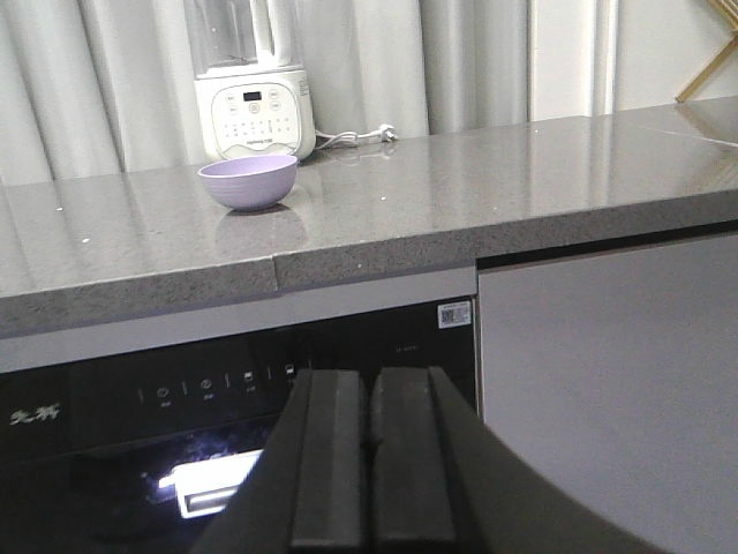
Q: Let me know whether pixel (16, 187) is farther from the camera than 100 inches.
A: No.
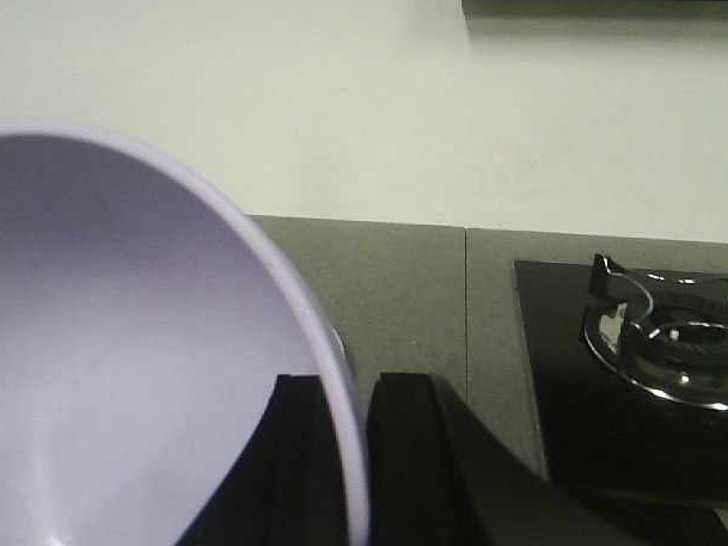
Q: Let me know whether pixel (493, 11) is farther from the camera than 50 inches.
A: No.
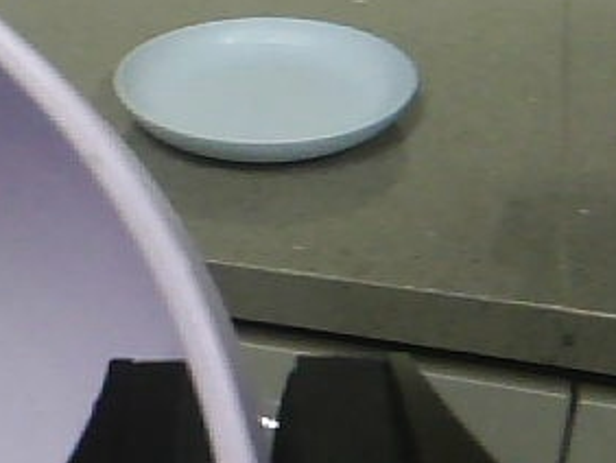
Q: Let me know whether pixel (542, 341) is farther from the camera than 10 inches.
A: Yes.
